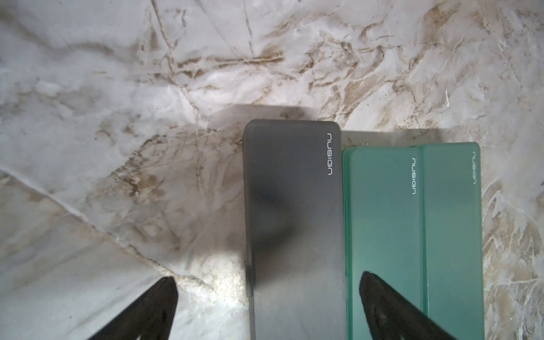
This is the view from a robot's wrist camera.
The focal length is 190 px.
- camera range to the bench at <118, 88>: 4.7 inches
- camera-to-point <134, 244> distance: 4.9 inches
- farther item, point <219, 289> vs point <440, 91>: Point <440, 91>
